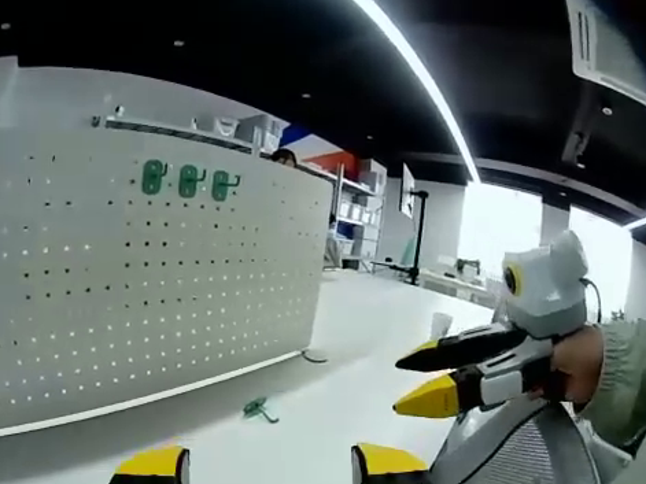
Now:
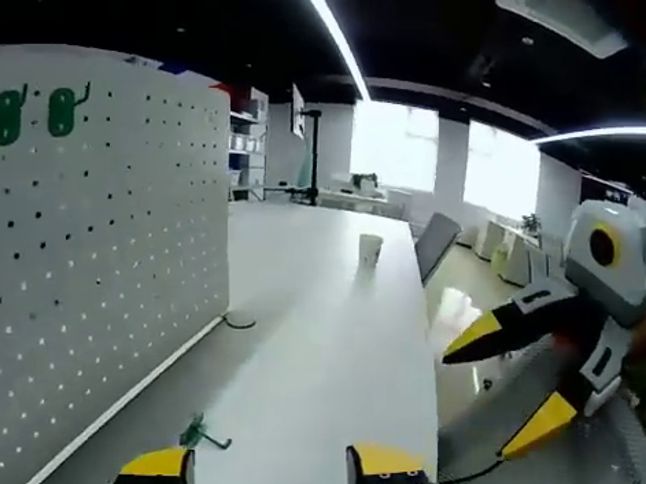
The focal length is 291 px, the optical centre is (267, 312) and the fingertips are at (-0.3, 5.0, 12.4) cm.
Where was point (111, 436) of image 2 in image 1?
[189, 399]
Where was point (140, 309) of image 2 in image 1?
[233, 325]
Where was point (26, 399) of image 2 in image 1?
[120, 354]
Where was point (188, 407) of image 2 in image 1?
[256, 397]
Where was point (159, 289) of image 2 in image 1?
[255, 315]
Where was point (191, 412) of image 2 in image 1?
[257, 399]
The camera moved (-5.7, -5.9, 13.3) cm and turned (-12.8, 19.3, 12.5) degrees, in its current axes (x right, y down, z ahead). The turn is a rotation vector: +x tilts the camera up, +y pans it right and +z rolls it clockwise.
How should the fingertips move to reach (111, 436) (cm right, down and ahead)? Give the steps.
Same point in image 1: (189, 399)
Lens distortion: too large to triangulate
Estimated depth ~ 25.9 cm
Right of the camera ~ -16.8 cm
Down from the camera ~ 13.3 cm
Offset = (right, down, depth) - fingertips = (-16.8, 13.3, 25.9) - (-0.3, 5.0, 12.4) = (-16.5, 8.3, 13.5) cm
Would closing now pinch that exact spot? no
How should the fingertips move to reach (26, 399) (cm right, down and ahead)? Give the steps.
Same point in image 1: (120, 354)
Lens distortion: too large to triangulate
Estimated depth ~ 17.9 cm
Right of the camera ~ -21.0 cm
Down from the camera ~ 7.5 cm
Offset = (right, down, depth) - fingertips = (-21.0, 7.5, 17.9) - (-0.3, 5.0, 12.4) = (-20.7, 2.5, 5.5) cm
Would closing now pinch that exact spot? no
